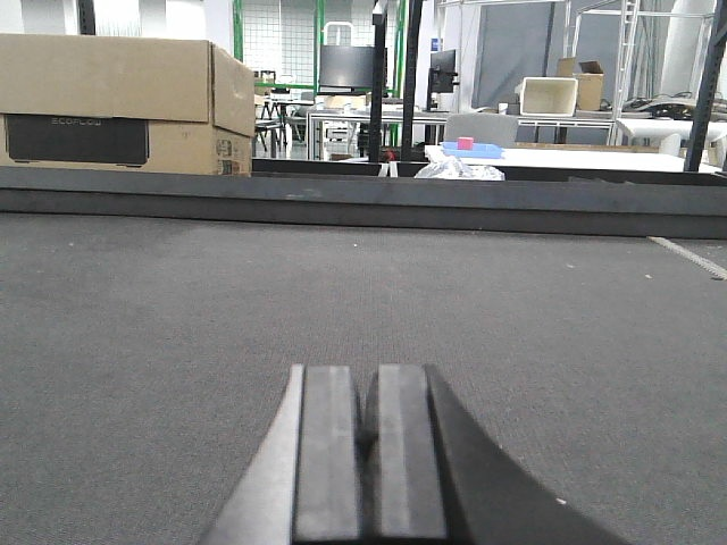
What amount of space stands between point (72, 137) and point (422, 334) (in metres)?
0.776

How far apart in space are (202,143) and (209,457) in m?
0.753

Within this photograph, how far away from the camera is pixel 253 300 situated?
2.024ft

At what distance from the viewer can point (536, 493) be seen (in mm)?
75

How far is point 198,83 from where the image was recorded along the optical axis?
0.973 metres

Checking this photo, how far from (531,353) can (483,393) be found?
8.8 cm

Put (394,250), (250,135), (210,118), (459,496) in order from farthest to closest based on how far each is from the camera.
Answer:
(250,135) > (210,118) > (394,250) > (459,496)

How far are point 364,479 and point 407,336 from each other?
46.7cm

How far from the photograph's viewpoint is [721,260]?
0.795m

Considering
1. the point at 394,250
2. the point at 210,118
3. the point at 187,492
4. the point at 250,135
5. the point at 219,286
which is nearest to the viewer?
the point at 187,492

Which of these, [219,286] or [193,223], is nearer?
[219,286]

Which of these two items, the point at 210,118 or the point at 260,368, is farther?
the point at 210,118

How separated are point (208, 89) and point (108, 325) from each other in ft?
1.859

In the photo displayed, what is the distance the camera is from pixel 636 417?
415 millimetres

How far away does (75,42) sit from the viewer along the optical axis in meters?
0.944

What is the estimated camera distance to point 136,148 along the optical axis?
1009 mm

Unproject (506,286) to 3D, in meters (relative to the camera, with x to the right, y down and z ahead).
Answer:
(0.173, 0.040, 0.681)

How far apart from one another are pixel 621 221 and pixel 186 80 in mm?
782

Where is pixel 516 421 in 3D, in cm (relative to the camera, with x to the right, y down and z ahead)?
(11.1, 12.2, 41.0)

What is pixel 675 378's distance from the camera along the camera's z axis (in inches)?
18.57

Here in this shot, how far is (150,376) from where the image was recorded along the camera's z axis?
450mm

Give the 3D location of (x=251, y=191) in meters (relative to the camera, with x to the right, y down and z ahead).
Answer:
(-0.194, -0.110, 0.981)

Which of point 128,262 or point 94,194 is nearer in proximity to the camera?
point 128,262
